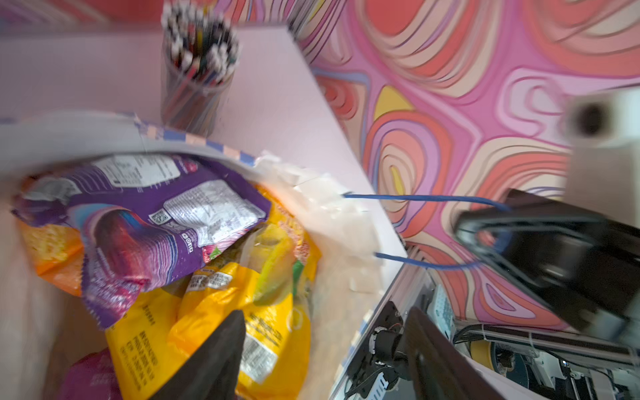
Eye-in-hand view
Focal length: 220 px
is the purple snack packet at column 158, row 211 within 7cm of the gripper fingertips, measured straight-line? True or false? false
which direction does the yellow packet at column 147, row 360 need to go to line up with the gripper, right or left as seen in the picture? right
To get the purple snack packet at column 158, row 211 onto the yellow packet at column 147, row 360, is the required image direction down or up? down
